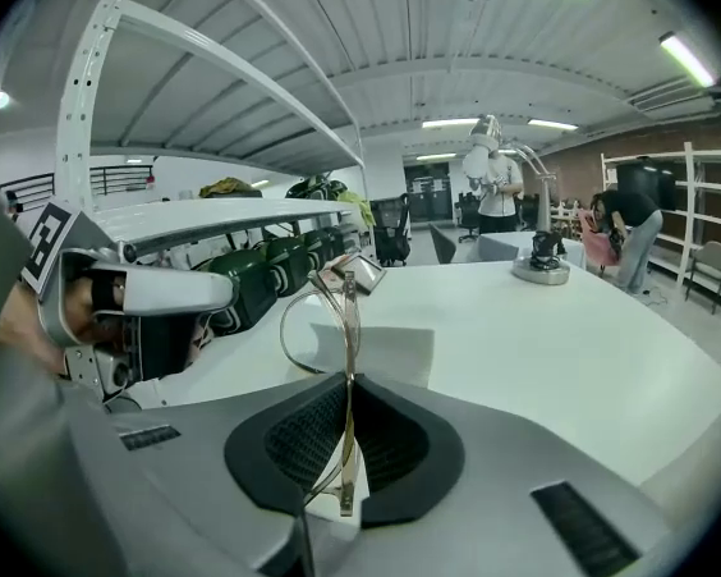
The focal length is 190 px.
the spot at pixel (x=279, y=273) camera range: 29.4 inches.
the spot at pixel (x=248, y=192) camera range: 28.8 inches.
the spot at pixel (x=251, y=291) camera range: 22.4 inches.
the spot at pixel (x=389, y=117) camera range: 113.1 inches.
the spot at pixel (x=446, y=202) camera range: 174.0 inches.
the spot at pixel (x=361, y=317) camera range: 13.8 inches.
